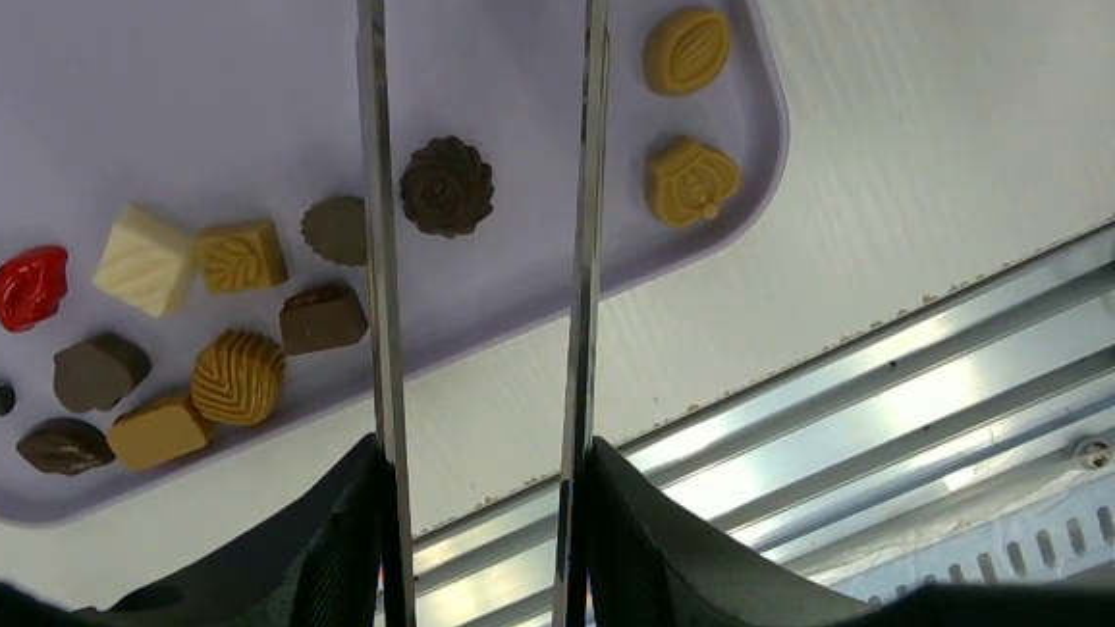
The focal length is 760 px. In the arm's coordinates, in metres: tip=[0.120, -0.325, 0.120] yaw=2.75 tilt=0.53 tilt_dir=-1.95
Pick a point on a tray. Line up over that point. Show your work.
Tray: at (87, 58)
Where the gripper would land: (487, 317)
Offset right in the image ≈ -0.117 m
Offset up in the image ≈ 0.079 m
Image right, in the arm's axes = (cos(yaw), sin(yaw)) = (cos(2.75), sin(2.75)) = (-0.924, 0.382)
Image up, in the arm's axes = (-sin(yaw), cos(yaw)) = (-0.382, -0.924)
Move = offset right · image right + offset up · image up = -0.117 · (-0.924, 0.382) + 0.079 · (-0.382, -0.924) = (0.078, -0.118) m
Target = tip + move = (0.120, -0.325) + (0.078, -0.118) = (0.198, -0.443) m
Distance to move = √(0.078² + (-0.118)²) = 0.141 m
Lined up already (within 0.02 m)? 0.141 ≥ 0.02, so no
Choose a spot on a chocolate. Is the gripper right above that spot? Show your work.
Chocolate: at (448, 182)
Where the gripper would land: (487, 317)
Offset right in the image ≈ -0.011 m
Offset up in the image ≈ 0.045 m
Image right, in the arm's axes = (cos(yaw), sin(yaw)) = (cos(2.75), sin(2.75)) = (-0.924, 0.382)
Image up, in the arm's axes = (-sin(yaw), cos(yaw)) = (-0.382, -0.924)
Move = offset right · image right + offset up · image up = -0.011 · (-0.924, 0.382) + 0.045 · (-0.382, -0.924) = (-0.007, -0.046) m
Target = tip + move = (0.120, -0.325) + (-0.007, -0.046) = (0.113, -0.371) m
Distance to move = √((-0.007)² + (-0.046)²) = 0.047 m
Lined up (within 0.02 m)? 0.047 ≥ 0.02, so no
